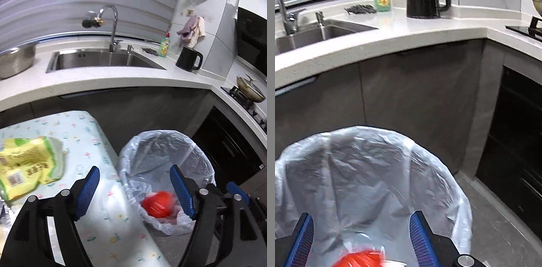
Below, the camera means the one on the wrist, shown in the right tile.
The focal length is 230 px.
Need depth of the surface at [284, 43] from the camera. Round it.

Depth: 0.75 m.

Is the surface at [288, 142] set back farther from the camera than the surface at [349, 221]? (Y/N)

Y

How far is it from the surface at [338, 66] over to the surface at [535, 227]? Round it.

approx 1.01 m

Please compare the surface at [452, 44] and the surface at [338, 66] and say which is nearer to the camera.

Going with the surface at [338, 66].

